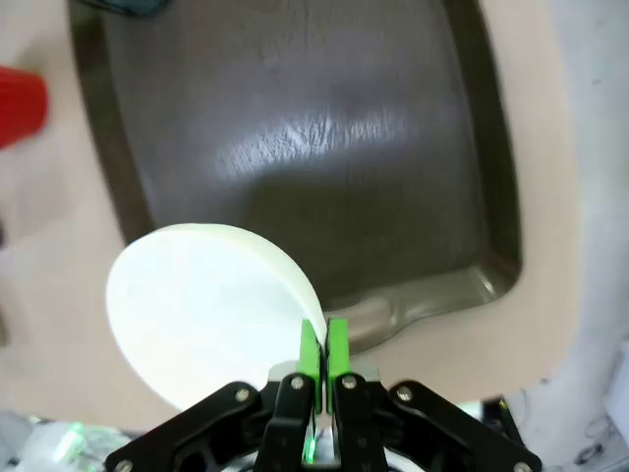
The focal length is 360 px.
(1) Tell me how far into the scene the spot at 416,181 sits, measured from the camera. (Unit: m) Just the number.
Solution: 0.239
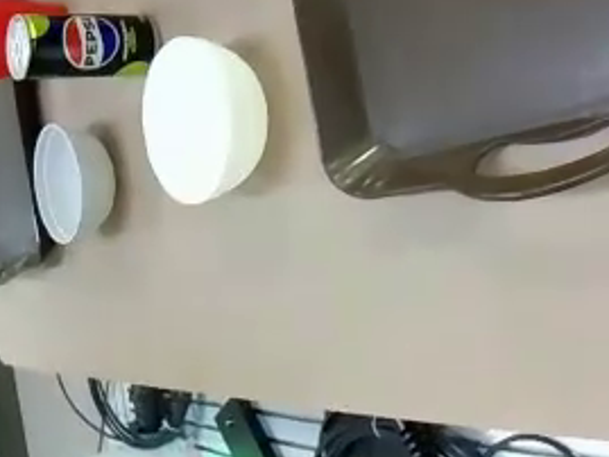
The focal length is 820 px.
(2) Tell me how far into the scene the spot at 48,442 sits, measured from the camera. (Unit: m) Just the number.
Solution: 3.643
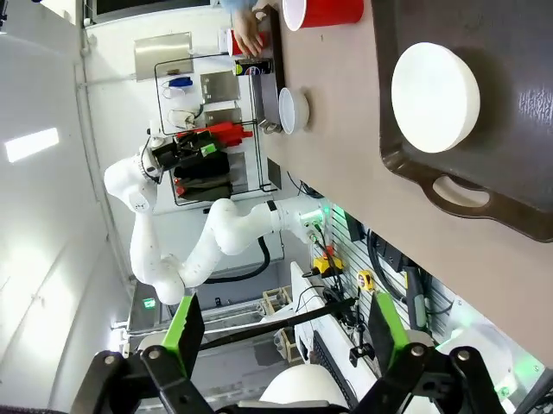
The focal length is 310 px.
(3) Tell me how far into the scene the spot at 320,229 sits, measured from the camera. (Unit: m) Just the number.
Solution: 1.086
